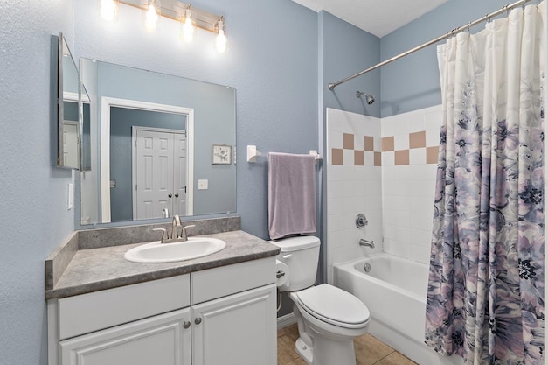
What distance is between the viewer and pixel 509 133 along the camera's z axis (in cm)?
131

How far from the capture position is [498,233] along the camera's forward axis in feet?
4.41

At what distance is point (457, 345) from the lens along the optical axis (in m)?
1.50

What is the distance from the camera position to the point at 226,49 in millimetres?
1787

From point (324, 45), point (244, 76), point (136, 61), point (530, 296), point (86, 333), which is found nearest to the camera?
point (86, 333)

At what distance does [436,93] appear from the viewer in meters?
2.10

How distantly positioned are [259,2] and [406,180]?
1.93 metres

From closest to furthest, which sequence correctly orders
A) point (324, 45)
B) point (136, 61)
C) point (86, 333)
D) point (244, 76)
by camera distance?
1. point (86, 333)
2. point (136, 61)
3. point (244, 76)
4. point (324, 45)

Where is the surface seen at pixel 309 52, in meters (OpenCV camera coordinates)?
(0.31, -1.11, 2.18)

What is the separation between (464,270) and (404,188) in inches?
38.1

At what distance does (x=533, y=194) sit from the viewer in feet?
4.02

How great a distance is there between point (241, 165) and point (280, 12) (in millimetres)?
1275

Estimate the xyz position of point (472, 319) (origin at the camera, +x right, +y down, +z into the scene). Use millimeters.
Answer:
(1081, 742, 1388)

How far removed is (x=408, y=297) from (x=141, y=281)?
1.60m

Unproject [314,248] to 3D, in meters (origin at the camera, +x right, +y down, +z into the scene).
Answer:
(0.30, 0.49, 1.89)

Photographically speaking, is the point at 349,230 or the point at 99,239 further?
the point at 349,230

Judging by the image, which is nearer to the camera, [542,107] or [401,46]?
[542,107]

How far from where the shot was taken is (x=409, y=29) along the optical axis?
2320 mm

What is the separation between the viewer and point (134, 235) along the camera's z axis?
4.82ft

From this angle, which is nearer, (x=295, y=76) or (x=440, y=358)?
(x=440, y=358)

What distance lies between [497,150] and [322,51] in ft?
4.90

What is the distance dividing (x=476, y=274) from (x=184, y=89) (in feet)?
6.63

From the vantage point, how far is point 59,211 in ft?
3.44
